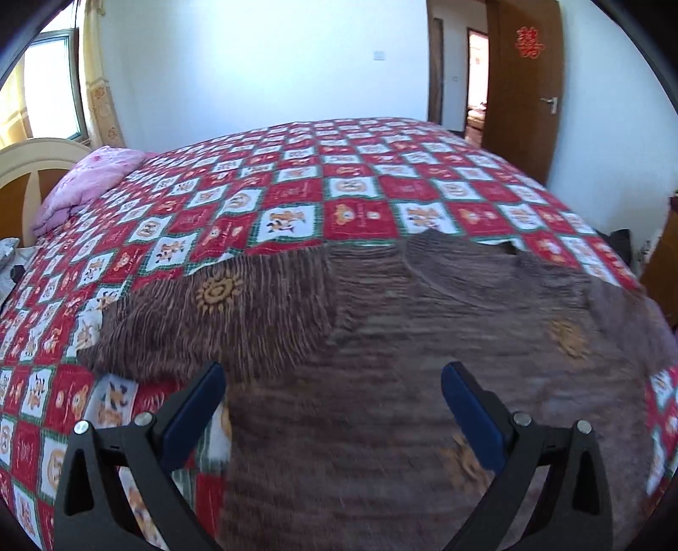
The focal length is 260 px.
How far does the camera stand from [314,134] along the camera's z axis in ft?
2.51

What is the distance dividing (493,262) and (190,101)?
2239 mm

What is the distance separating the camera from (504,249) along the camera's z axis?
0.27m

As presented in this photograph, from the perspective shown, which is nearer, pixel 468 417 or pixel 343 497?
pixel 468 417

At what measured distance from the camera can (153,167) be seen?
81.4cm

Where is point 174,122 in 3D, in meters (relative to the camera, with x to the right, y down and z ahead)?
(-1.266, -1.343, 1.474)

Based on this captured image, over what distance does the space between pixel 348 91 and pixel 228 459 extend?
7.230 ft

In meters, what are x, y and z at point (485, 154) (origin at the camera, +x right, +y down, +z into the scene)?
(0.453, -0.395, 0.588)

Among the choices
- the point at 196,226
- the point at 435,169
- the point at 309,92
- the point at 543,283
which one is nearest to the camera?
the point at 543,283

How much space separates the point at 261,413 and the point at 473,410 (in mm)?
132

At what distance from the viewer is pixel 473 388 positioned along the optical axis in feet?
0.26

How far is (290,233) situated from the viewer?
314mm

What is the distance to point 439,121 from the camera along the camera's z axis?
303.8cm

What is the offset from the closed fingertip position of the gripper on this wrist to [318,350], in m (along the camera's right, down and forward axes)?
(-0.010, 0.012, 0.063)

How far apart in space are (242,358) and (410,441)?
0.453 feet

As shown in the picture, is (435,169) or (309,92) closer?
(435,169)

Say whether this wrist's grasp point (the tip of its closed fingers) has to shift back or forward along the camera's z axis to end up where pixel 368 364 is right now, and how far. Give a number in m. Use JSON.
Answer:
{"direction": "forward", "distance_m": 0.053}

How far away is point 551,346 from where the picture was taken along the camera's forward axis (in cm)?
16.8

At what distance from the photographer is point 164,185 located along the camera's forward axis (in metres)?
0.57

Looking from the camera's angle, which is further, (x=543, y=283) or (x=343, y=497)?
(x=543, y=283)

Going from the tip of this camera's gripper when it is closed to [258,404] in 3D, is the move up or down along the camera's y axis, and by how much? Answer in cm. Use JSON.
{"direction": "down", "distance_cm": 4.4}

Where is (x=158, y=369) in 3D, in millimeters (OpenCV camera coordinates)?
(-149, 69, 179)

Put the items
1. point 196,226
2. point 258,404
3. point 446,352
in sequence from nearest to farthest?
1. point 258,404
2. point 446,352
3. point 196,226

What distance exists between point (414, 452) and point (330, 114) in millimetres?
2153

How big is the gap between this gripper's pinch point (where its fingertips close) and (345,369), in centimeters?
5.6

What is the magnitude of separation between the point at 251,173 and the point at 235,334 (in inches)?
16.73

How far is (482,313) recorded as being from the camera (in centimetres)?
20.5
